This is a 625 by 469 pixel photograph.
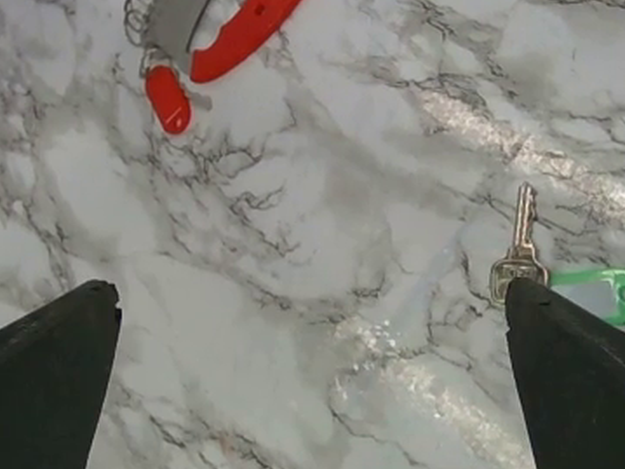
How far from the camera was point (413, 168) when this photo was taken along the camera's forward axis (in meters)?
0.322

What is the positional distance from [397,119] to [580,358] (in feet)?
0.787

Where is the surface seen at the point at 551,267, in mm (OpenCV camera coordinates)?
(99, 14, 282)

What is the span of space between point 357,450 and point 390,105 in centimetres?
16.5

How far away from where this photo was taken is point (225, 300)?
14.77 inches

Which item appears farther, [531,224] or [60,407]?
[531,224]

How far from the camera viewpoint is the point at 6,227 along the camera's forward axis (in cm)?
49.3

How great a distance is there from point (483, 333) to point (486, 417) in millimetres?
35

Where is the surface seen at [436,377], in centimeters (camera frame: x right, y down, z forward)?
(5.5, 6.3, 30.4)

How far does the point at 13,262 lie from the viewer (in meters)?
0.483

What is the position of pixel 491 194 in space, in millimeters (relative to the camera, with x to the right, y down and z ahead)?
(80, -18, 300)

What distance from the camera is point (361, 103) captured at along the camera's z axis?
342 mm

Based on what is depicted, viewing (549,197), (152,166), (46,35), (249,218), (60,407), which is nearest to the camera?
(60,407)

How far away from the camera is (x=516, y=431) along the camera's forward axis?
0.282 metres

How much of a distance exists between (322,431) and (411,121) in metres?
0.155

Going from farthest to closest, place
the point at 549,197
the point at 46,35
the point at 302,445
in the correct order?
1. the point at 46,35
2. the point at 302,445
3. the point at 549,197

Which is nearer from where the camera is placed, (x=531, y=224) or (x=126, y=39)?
(x=531, y=224)

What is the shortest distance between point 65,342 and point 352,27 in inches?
10.55

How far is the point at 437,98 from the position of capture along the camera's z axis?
31.9cm

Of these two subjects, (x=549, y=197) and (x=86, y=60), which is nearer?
(x=549, y=197)

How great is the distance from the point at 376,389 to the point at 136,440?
159mm

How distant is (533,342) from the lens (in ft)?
0.416

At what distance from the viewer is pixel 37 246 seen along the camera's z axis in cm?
47.1
